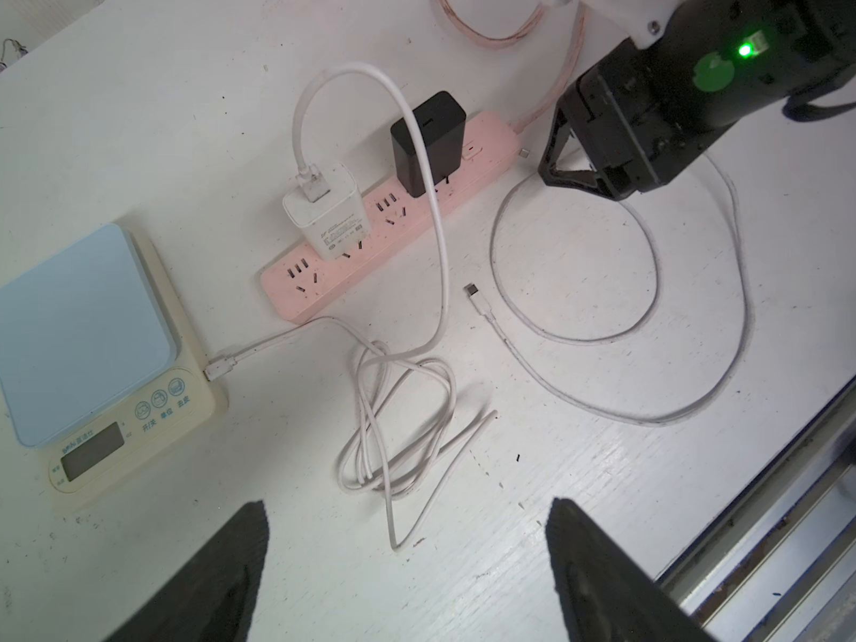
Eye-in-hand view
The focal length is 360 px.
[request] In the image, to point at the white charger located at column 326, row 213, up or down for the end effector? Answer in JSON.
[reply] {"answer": "up"}
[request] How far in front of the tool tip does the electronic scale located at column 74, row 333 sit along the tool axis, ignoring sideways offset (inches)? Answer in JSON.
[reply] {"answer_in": 6.9}
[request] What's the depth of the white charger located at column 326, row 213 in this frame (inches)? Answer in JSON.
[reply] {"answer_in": 8.8}
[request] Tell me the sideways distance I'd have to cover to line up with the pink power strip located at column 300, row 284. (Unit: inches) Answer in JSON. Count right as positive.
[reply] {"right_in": -3.2}
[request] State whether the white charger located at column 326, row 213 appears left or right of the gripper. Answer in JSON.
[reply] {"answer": "left"}
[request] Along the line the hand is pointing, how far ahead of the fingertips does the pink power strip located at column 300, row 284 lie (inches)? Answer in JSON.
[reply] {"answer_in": 7.6}
